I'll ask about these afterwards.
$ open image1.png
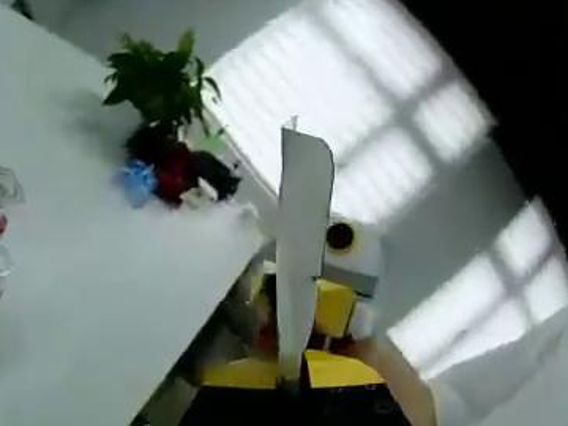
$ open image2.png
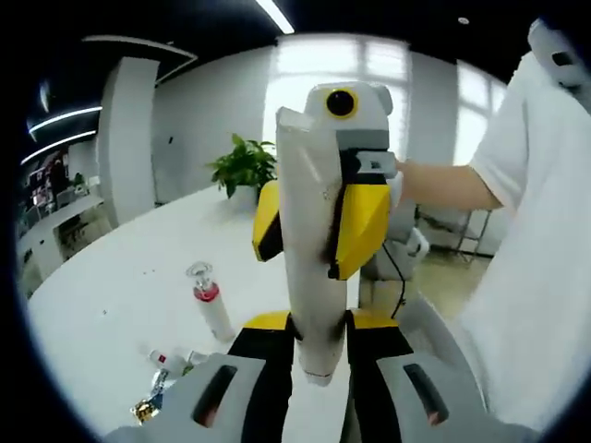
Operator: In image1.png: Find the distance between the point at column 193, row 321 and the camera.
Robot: Approx. 0.65 m.
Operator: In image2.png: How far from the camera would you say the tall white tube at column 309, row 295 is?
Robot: Approx. 0.08 m.
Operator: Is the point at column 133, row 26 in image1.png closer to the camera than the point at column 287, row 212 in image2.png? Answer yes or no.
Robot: No.
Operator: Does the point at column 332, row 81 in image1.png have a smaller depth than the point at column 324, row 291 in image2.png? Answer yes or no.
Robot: No.
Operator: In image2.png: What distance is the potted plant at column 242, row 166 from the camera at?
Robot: Approx. 0.88 m.
